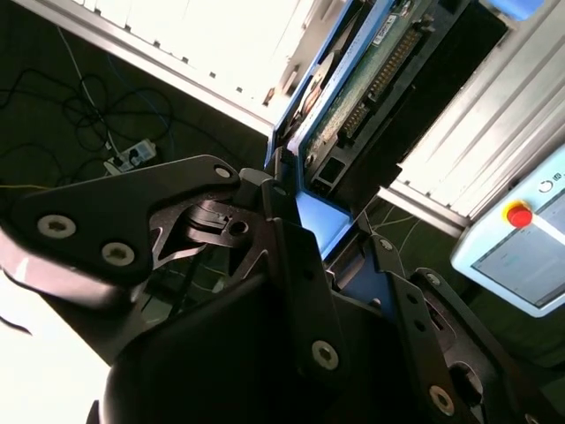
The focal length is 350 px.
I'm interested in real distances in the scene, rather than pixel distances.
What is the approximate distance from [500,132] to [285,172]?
45.4 centimetres

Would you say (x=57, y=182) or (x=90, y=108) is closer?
(x=90, y=108)

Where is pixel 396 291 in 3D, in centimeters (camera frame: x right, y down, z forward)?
(3.3, 2.3, 10.0)

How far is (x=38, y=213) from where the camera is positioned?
0.067 meters

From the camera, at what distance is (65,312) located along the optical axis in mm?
64

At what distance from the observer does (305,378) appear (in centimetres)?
6.1

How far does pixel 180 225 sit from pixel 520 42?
19.43 inches

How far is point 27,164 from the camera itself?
1.465 meters

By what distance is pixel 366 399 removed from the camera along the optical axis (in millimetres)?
71

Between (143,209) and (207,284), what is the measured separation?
1.646 metres

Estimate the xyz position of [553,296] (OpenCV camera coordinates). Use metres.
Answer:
(0.447, 0.142, 0.569)

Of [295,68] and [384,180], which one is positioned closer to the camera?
[384,180]

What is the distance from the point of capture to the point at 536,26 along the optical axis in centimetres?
40.9

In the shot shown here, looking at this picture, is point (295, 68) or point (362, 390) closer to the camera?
point (362, 390)

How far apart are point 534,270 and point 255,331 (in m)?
0.627

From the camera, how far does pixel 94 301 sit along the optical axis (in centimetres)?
6.6

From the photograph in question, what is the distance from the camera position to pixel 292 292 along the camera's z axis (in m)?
0.077

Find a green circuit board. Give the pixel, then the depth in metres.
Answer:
(371, 71), 0.121 metres
